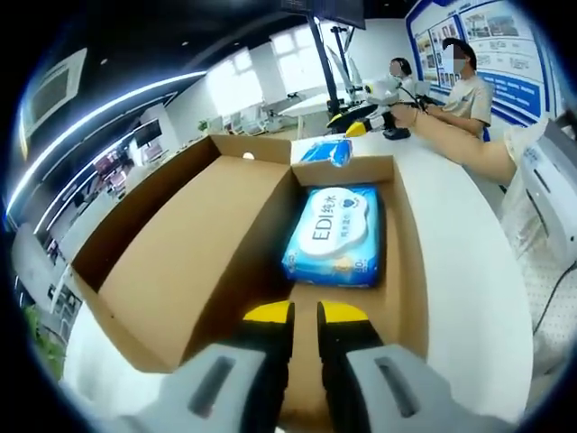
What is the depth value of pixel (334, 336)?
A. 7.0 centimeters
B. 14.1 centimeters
A
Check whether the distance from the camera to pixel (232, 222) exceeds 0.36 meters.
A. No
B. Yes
A
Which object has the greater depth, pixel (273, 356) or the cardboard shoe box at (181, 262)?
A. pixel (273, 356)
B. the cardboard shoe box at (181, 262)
B
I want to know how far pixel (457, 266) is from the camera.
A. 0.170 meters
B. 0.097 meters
A
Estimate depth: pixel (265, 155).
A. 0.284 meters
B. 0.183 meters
A
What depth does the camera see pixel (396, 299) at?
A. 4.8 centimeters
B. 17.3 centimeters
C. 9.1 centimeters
B
